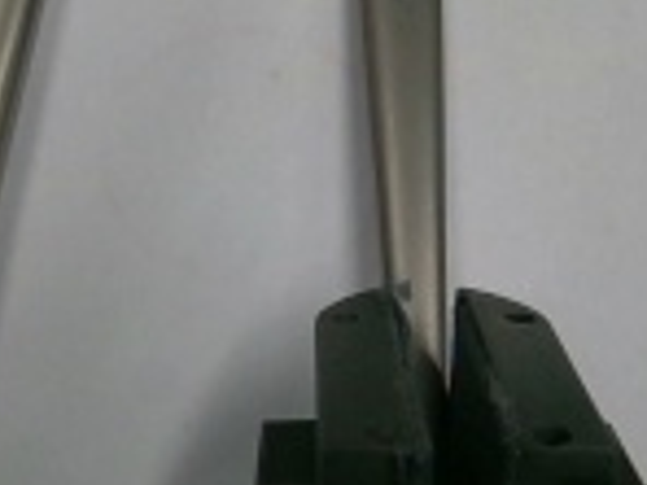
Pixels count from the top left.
Taking depth into account, the fork handle near (408,28) and point (456,377) are 0.062 metres apart.
Taking depth into account, point (426,281) and point (2,159) are 0.058 metres apart.
The estimated depth of the fork handle near (408,28) from the camera is 0.136 metres.
The z-distance from the camera to point (194,277) is 0.120 metres.
The camera sees point (426,281) at a depth of 0.104 metres.
The range from the camera to point (465,124) is 0.134 metres.
